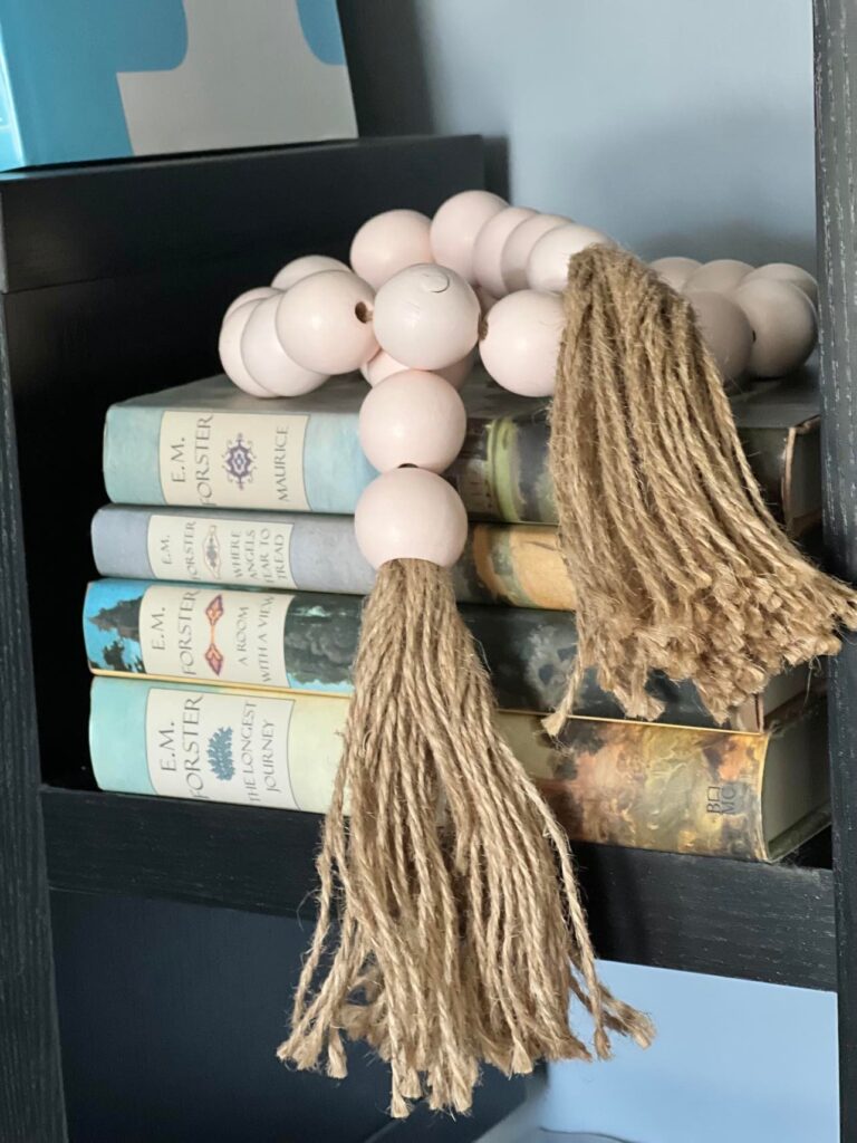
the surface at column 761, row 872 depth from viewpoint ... 691 millimetres
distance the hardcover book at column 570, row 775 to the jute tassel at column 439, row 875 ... 52 millimetres
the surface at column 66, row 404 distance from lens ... 795 millimetres
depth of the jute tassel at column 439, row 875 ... 690 millimetres
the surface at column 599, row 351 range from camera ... 684 millimetres
